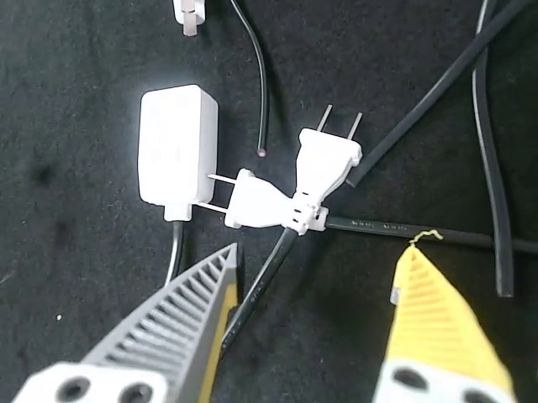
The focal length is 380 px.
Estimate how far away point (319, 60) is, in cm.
16.8
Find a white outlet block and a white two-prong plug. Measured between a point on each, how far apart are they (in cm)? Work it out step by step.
White outlet block: at (179, 147), depth ≈ 15.9 cm
White two-prong plug: at (261, 200), depth ≈ 14.4 cm
Difference across the image ≈ 4.0 cm
Depth difference = 15.9 − 14.4 = 1.5 cm
Distance = √(difference across the image² + depth difference²) = √(4.0² + 1.5²) = 4.3 cm
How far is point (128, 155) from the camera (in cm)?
19.1
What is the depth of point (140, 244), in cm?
17.8
